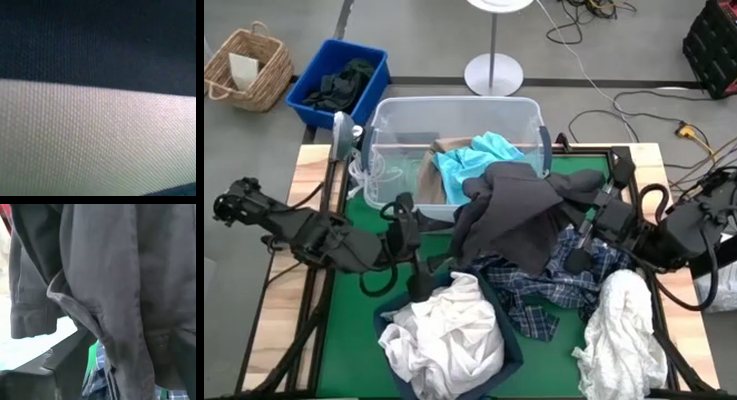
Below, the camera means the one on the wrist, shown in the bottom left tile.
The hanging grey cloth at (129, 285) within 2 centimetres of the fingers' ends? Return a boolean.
false
